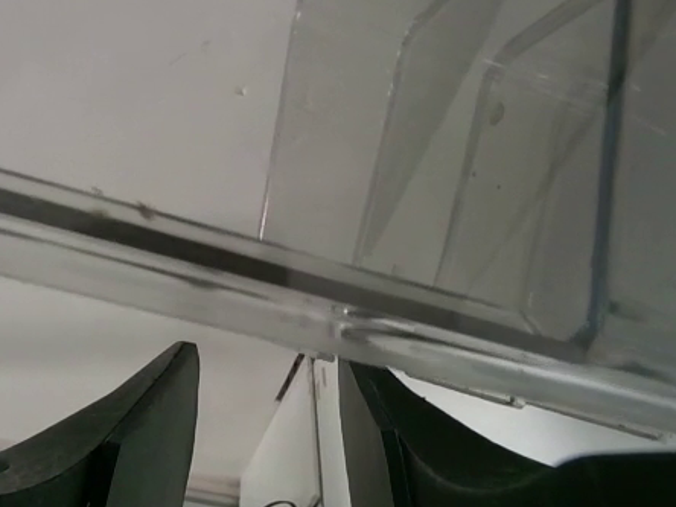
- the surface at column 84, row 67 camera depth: 51 cm
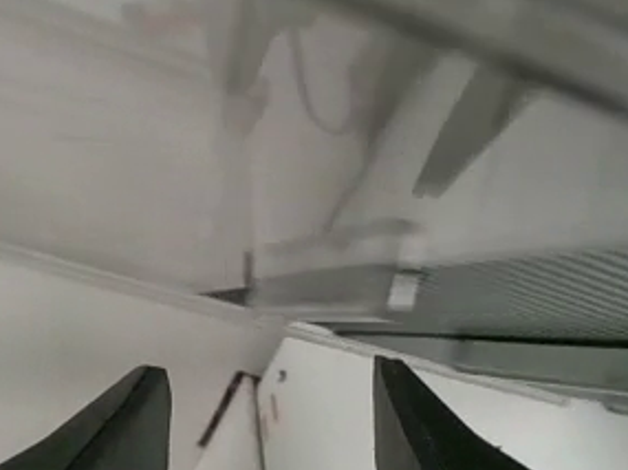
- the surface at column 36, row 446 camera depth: 10 cm
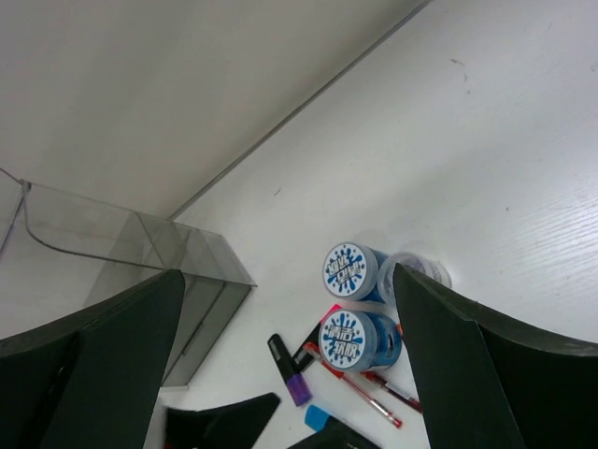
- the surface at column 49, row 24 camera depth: 48 cm
